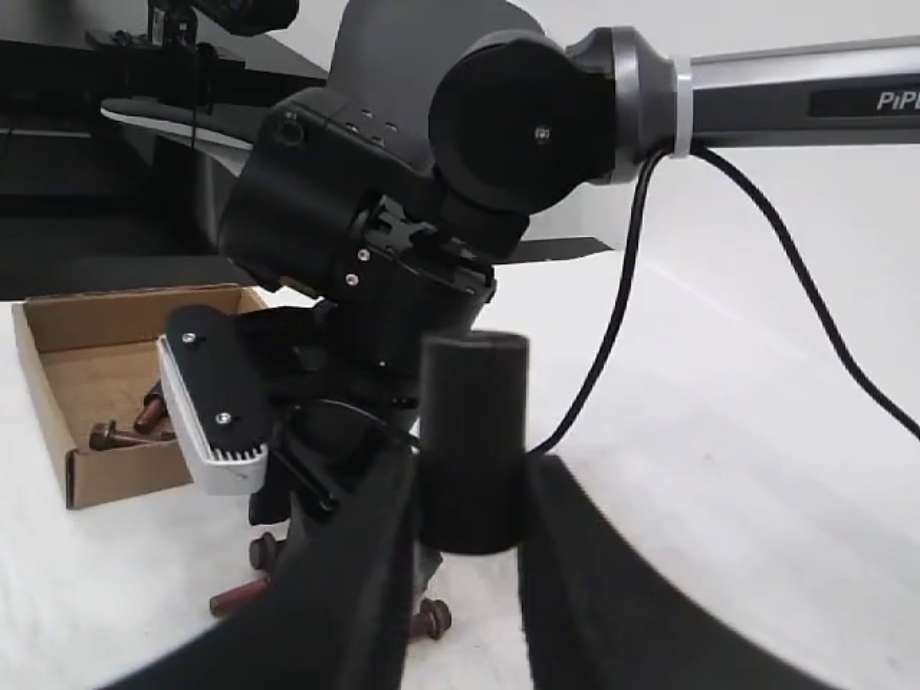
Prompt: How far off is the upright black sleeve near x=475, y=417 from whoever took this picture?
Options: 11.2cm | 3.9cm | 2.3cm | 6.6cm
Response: 11.2cm

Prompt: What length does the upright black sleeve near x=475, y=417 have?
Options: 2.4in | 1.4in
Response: 1.4in

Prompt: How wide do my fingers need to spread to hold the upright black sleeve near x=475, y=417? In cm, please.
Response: 1.7cm.

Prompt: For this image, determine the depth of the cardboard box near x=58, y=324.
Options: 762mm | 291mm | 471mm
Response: 471mm

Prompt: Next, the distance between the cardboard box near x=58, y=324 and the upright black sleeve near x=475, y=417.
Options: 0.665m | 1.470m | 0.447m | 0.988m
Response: 0.447m

